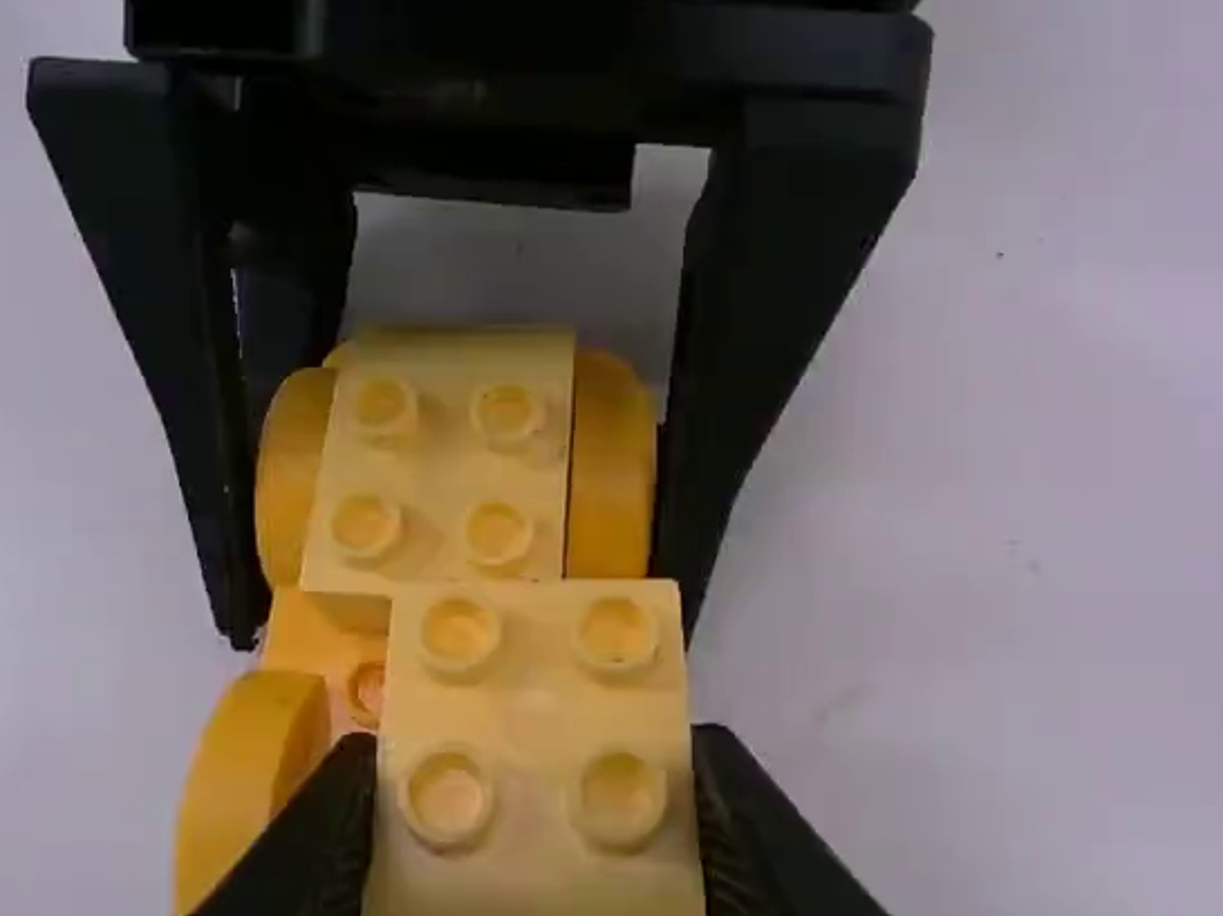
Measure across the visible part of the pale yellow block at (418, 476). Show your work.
Physical size ≈ 3.1 cm
Opposite edges: (319, 472), (565, 484)
Size in the image = √((565 - 319)² + (484 - 472)²) = 246 px
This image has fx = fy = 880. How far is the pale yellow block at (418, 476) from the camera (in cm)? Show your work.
Depth = focal length × physical size / size in the image = 880 × 3.1 / 246 = 11.1 cm
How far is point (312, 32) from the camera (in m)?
0.09
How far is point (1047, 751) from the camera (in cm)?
13.2
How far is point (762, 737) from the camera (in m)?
0.13
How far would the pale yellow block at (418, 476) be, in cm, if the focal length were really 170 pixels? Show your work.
Depth = focal length × physical size / size in the image = 170 × 3.1 / 246 = 2.1 cm
